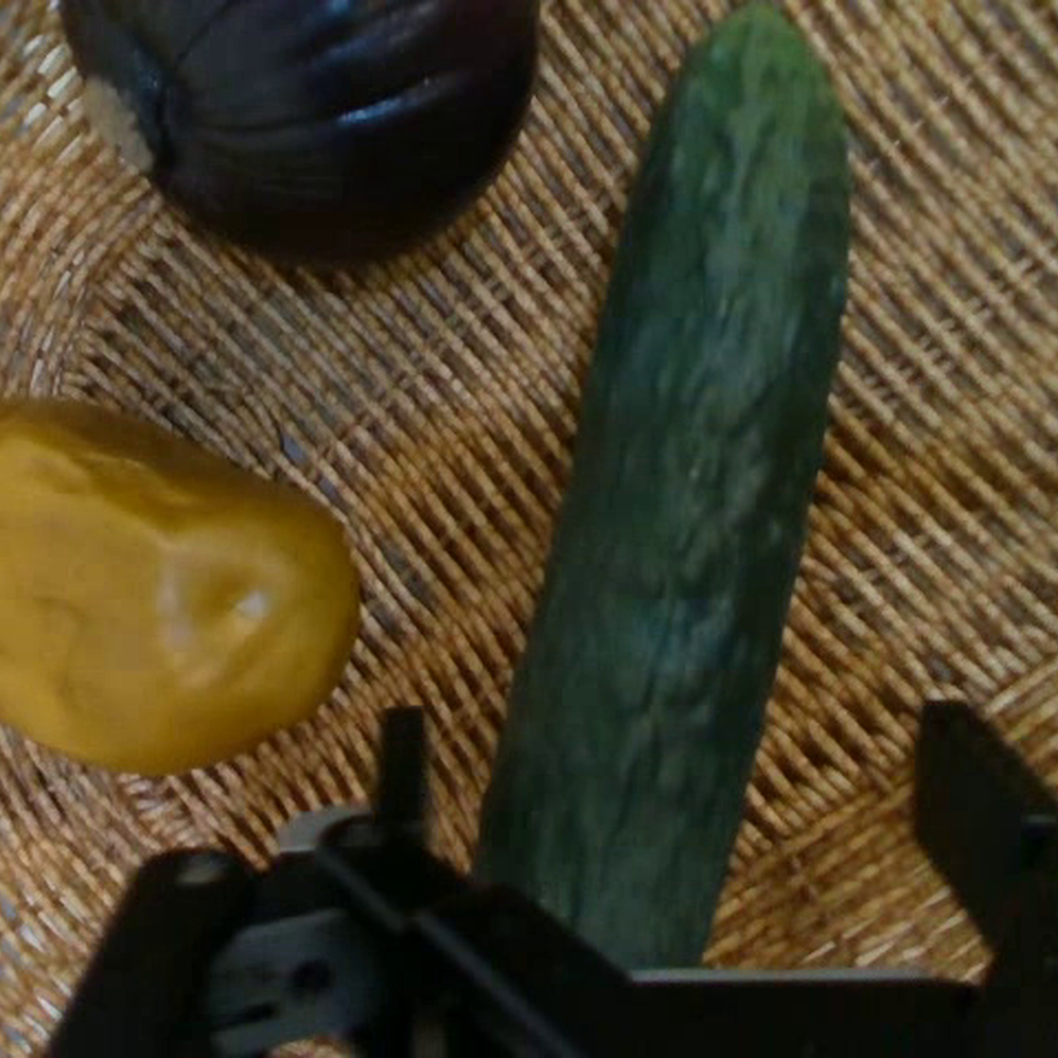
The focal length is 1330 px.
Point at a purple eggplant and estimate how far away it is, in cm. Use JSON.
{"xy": [298, 111], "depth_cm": 19.7}
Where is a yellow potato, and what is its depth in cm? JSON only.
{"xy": [115, 585], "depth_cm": 22.9}
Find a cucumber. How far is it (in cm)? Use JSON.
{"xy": [688, 530], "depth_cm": 19.6}
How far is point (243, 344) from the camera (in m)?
0.275
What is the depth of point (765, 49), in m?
0.214
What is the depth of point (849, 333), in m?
0.237
